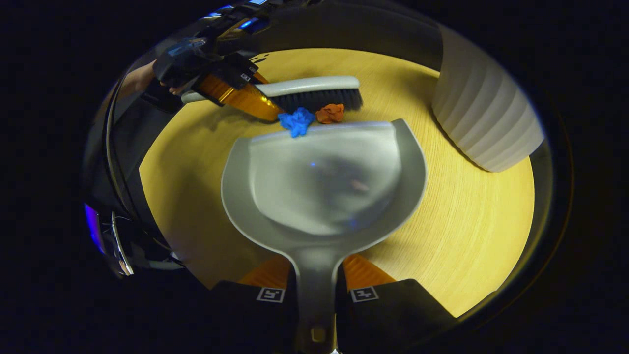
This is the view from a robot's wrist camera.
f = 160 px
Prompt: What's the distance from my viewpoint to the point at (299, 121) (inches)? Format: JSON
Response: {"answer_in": 6.7}

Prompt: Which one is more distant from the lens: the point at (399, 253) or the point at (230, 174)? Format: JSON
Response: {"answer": "point at (230, 174)"}

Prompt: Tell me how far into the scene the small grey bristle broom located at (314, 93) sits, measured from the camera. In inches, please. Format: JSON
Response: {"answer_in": 6.3}

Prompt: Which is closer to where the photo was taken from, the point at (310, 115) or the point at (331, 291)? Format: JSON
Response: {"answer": "point at (331, 291)"}

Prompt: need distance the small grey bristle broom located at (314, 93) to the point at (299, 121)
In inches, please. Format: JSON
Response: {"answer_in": 1.7}

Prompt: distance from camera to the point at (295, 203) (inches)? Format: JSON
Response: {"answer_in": 6.3}

